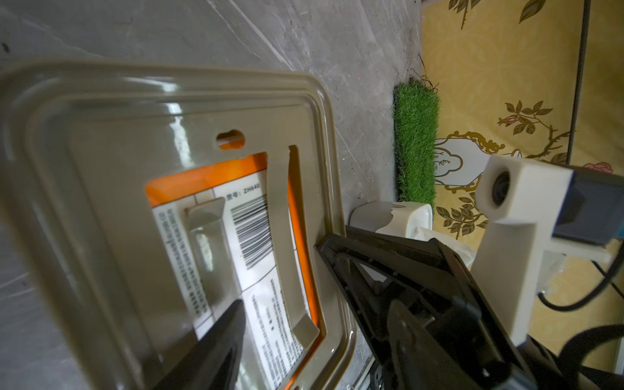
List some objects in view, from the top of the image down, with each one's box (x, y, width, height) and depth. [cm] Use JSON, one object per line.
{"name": "green artificial grass mat", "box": [394, 79, 46, 128], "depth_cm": 47.7}
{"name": "white plastic container", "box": [349, 201, 127, 65], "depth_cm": 28.9}

